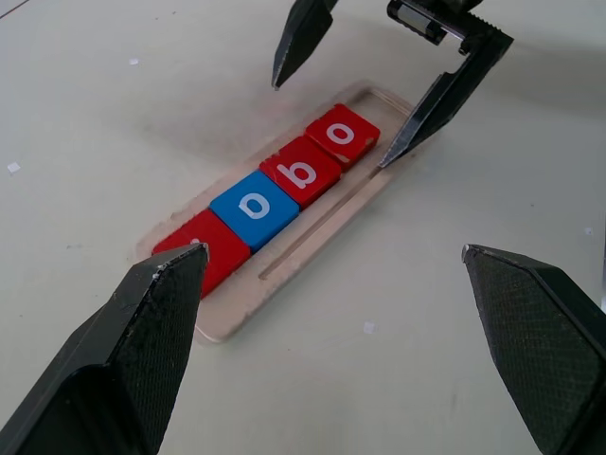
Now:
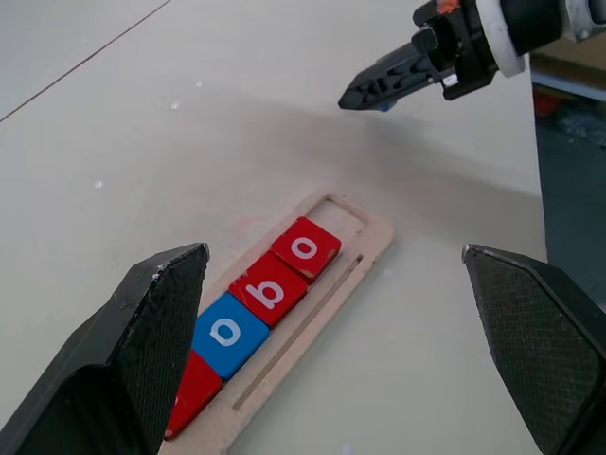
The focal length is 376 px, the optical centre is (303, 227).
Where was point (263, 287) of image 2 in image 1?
[295, 168]
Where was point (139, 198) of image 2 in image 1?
[171, 78]
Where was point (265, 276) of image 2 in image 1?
[298, 157]
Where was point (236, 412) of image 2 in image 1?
[262, 281]
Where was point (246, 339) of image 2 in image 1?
[275, 215]
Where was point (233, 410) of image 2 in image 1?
[259, 279]
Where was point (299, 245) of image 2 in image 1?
[335, 131]
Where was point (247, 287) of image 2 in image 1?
[278, 166]
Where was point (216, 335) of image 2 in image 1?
[245, 207]
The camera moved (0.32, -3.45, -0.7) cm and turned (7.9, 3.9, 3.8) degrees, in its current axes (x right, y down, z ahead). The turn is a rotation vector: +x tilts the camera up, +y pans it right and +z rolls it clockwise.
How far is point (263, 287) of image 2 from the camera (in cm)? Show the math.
In image 1: (295, 168)
Lens distortion: small
With the camera's turn undone = (295, 168) rotated by (-7.9, -3.9, -3.8) degrees = (267, 222)
Disparity in y = 222 - 287 = -65 px
Pixels from centre = 222 - 227 = -5 px
Depth = (focal length * move down - pixels from centre * move ahead) / disparity = (376 * (-3.45) - (-5) * (-0.7)) / (-65) = (-1297.2 - 3.5) / (-65) = -1300.7 / (-65) = 20.0 cm
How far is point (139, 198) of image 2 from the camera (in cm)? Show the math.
In image 1: (171, 78)
Lens distortion: small
With the camera's turn undone = (171, 78) rotated by (-7.9, -3.9, -3.8) degrees = (140, 142)
Disparity in y = 142 - 198 = -56 px
Pixels from centre = 142 - 227 = -85 px
Depth = (focal length * move down - pixels from centre * move ahead) / disparity = (376 * (-3.45) - (-85) * (-0.7)) / (-56) = (-1297.2 - 59.5) / (-56) = -1356.7 / (-56) = 24.2 cm
